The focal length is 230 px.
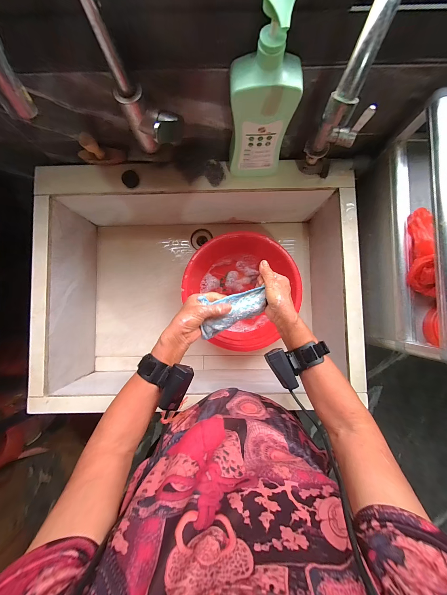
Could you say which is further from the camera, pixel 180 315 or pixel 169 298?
pixel 169 298

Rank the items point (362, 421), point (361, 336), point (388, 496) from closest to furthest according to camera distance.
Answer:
point (388, 496) < point (362, 421) < point (361, 336)

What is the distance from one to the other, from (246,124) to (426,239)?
37.0 centimetres

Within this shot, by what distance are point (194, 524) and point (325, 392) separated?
249 millimetres

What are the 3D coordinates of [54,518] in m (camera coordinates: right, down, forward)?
(-0.175, 0.228, 0.237)

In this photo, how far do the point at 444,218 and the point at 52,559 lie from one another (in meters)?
0.60

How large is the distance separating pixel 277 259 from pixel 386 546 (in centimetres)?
52.1

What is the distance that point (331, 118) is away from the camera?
213mm

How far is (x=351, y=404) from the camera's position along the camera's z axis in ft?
1.13

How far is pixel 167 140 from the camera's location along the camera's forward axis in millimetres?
410

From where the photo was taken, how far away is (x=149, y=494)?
24.7 centimetres

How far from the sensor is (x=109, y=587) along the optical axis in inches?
6.68

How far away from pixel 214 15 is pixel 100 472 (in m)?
0.61

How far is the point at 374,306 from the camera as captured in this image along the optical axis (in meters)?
0.53

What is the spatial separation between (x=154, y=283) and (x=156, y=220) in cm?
19.0

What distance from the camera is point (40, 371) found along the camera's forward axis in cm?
49.3

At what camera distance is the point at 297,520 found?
0.730 ft

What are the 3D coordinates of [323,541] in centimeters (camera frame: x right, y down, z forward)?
(9.0, 21.9, 20.6)

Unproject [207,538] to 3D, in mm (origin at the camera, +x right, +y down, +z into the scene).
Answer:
(-13, 203, 193)

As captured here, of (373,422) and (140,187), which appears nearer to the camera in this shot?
(373,422)

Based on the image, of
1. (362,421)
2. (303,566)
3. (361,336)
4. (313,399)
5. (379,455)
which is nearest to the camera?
(303,566)

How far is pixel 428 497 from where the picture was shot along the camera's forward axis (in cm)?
131.7

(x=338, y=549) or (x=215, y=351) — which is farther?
(x=215, y=351)
